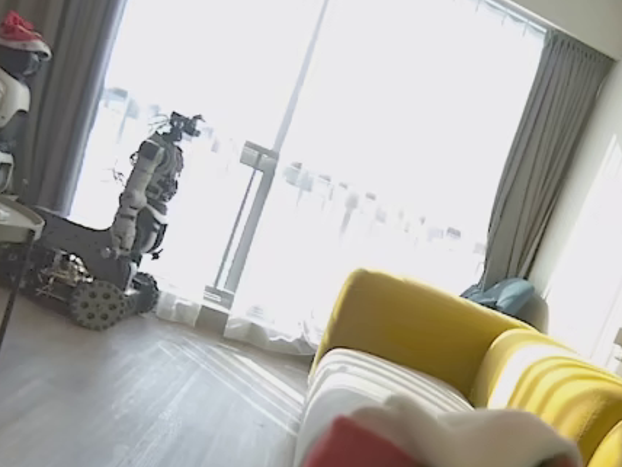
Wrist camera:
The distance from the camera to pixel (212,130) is 378 cm.
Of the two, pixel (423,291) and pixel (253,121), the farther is pixel (253,121).
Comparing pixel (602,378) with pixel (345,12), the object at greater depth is pixel (345,12).
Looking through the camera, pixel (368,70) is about 378 cm away.
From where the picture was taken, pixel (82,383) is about 248 cm away.
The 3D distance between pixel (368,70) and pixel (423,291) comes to 144 cm.
